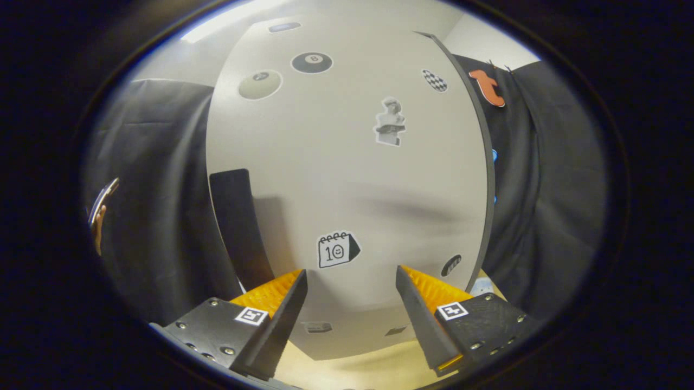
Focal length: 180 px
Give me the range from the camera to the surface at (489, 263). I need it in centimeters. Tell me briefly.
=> The surface at (489, 263) sits about 82.7 cm away.
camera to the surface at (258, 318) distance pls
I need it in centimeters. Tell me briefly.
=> About 6.0 cm from the camera.
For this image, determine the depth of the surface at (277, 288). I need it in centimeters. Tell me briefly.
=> 10.4 cm, roughly.
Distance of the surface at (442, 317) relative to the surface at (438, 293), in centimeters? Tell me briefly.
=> Around 3.5 cm.
